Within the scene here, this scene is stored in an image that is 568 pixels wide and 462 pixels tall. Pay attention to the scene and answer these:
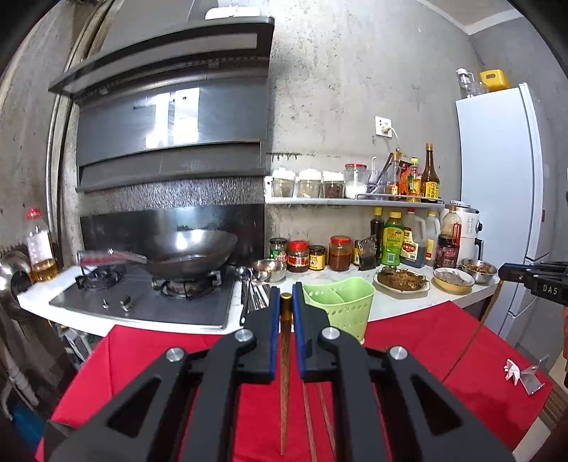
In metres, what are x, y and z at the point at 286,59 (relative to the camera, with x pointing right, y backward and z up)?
(0.013, -0.698, 0.765)

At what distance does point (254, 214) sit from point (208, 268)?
32.8 cm

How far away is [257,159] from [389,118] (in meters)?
0.639

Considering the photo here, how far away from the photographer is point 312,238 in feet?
2.967

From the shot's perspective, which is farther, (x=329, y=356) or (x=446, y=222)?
(x=446, y=222)

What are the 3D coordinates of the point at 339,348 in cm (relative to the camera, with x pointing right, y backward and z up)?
(1.9, -6.4, -3.6)

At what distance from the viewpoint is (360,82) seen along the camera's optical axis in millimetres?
754

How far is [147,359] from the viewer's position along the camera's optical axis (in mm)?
344

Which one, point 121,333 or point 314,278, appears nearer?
point 121,333

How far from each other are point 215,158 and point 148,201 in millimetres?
346

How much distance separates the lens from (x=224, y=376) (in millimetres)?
52

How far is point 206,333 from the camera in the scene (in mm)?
460

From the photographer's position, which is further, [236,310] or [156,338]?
[236,310]

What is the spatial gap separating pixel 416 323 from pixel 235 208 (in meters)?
0.738

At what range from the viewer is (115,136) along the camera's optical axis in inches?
24.99

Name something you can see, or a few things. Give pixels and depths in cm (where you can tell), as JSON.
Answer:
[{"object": "tall white fridge", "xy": [497, 199]}, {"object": "dark range hood", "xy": [170, 117], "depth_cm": 65.8}, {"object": "wok", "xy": [192, 254]}]

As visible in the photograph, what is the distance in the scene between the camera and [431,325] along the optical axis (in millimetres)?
452

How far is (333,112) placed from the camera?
30.82 inches
